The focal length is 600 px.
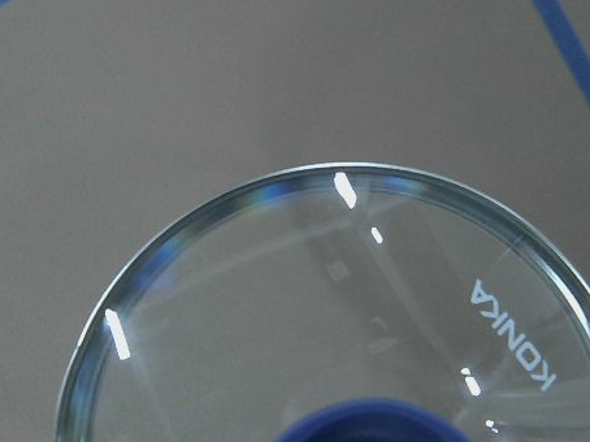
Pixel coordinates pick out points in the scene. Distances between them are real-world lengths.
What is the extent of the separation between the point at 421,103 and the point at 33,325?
202mm

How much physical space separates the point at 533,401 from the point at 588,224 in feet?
0.305

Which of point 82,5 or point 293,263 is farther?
point 82,5

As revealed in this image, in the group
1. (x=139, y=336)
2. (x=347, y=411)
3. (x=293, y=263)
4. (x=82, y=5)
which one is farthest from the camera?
(x=82, y=5)

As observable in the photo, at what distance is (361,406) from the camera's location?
138 millimetres

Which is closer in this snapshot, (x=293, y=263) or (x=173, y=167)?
(x=293, y=263)

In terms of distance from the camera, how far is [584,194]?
0.862 ft

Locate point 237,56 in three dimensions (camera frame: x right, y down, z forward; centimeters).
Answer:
(-2.6, -7.4, 26.8)

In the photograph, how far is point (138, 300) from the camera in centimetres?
21.8

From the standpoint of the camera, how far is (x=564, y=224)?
0.264 metres

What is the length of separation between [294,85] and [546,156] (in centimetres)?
11.6

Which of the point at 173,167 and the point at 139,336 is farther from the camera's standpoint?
the point at 173,167

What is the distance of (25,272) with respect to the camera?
28.0 cm

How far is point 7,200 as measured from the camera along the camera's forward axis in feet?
0.914

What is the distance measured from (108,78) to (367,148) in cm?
12.0

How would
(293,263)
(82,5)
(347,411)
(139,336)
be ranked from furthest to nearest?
(82,5) > (293,263) > (139,336) > (347,411)

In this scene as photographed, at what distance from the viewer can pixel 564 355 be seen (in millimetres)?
209

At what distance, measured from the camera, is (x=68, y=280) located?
279mm

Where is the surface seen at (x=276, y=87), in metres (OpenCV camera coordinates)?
(-0.008, -0.060, 0.268)

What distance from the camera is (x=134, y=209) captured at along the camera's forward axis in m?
0.275

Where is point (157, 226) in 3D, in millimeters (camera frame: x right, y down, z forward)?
(-62, 3, 275)

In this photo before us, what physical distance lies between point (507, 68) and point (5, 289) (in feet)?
0.810

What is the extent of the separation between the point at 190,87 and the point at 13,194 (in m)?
0.094
